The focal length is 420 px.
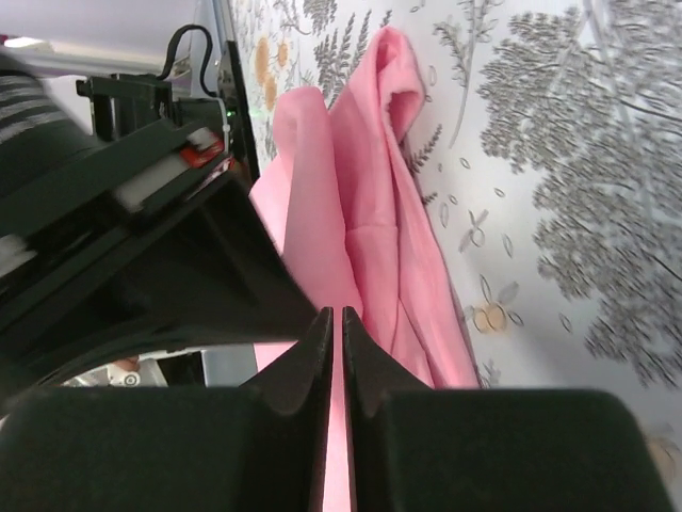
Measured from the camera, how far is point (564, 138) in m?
0.128

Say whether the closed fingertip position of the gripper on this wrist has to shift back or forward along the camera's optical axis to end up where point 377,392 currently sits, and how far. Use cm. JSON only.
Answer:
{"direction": "back", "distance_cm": 7.5}

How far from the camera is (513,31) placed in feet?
0.462

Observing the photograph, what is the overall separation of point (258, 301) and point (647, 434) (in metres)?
0.130

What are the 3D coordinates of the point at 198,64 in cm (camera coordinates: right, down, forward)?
(-22.0, -30.2, 63.9)

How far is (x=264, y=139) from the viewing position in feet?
1.258

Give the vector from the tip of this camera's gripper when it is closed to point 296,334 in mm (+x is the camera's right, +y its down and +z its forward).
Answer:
(-17, 11, 22)

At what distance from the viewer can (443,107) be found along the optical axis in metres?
0.173

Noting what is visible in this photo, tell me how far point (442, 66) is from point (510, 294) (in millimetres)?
97

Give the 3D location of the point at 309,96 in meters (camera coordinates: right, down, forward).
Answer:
(-0.017, -0.087, 0.222)

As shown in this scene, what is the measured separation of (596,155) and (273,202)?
20.8 centimetres

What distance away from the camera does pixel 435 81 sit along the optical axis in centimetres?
17.7

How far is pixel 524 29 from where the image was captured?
5.38 inches

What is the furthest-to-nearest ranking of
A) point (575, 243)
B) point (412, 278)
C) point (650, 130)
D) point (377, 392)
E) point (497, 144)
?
point (412, 278) > point (497, 144) > point (575, 243) > point (650, 130) > point (377, 392)

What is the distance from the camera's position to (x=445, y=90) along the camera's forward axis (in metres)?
0.171

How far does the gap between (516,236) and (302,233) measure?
0.111 meters

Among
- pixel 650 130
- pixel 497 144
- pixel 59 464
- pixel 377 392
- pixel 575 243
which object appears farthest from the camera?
pixel 497 144

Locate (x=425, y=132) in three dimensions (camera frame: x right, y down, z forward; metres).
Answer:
(0.037, -0.057, 0.185)

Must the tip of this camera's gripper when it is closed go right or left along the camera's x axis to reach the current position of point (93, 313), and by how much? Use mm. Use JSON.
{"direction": "left", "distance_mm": 68}

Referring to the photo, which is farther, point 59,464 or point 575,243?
point 575,243

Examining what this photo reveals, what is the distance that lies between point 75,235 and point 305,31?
238 millimetres

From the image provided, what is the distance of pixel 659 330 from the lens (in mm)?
108

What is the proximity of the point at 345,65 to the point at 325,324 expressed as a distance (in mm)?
179

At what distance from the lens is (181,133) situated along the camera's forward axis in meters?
0.139

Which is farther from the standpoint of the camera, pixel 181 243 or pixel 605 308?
pixel 181 243

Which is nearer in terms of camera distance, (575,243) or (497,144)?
(575,243)

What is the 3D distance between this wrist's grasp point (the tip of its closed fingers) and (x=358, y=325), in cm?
2.9
